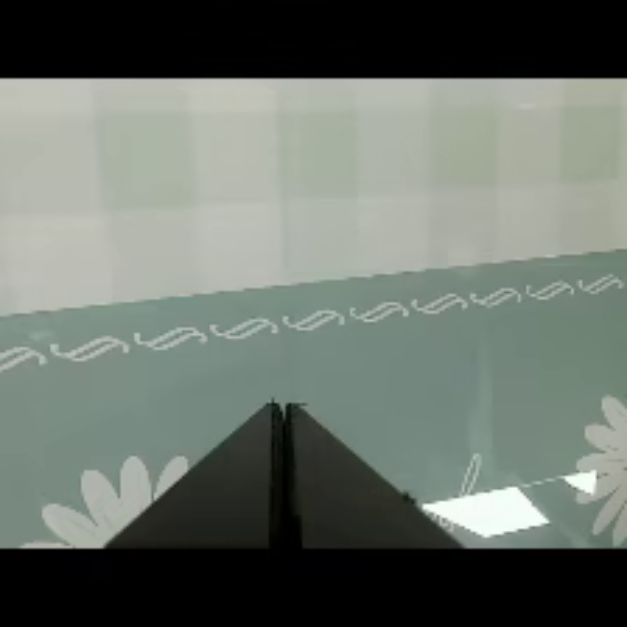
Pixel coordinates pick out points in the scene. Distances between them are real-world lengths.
pixel <351, 320>–pixel <466, 410> distance ... 3in
depth reading for pixel <452, 328> ... 14in
pixel <466, 410> observed depth ... 14in
pixel <440, 513> distance from lens ... 15in
pixel <522, 214> distance to camera ... 14in
pixel <158, 412> z-depth ... 12in
